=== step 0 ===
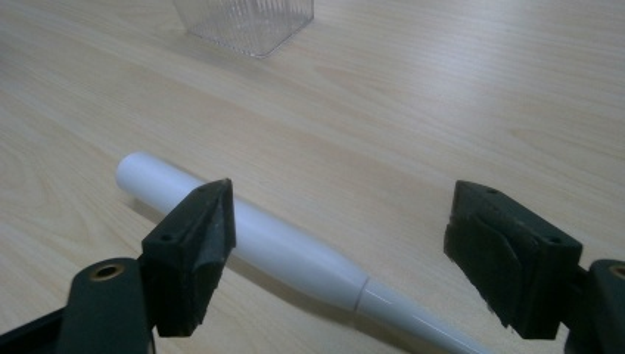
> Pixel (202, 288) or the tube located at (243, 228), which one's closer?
Pixel (202, 288)
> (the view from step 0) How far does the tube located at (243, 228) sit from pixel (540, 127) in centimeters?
19.6 cm
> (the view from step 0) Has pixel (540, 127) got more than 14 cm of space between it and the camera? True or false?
True
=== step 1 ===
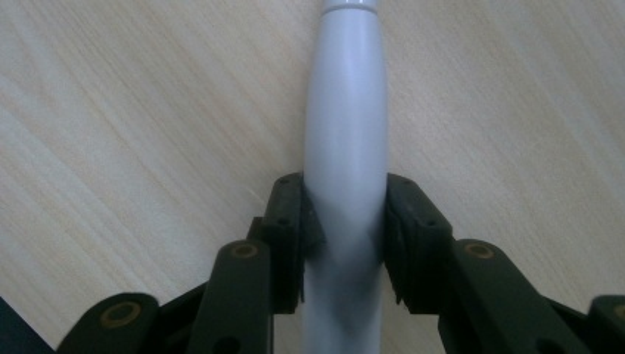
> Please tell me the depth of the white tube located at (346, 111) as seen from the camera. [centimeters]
8.5 cm
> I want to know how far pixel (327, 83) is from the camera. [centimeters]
8.6 cm
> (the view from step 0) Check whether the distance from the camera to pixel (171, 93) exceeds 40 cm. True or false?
False
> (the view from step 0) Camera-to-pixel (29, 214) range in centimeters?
19.3 cm
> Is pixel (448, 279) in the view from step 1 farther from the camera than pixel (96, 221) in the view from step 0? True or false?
False
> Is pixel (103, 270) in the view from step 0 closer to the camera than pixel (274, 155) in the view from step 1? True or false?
True
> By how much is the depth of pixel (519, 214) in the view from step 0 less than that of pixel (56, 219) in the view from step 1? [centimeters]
6.4 cm
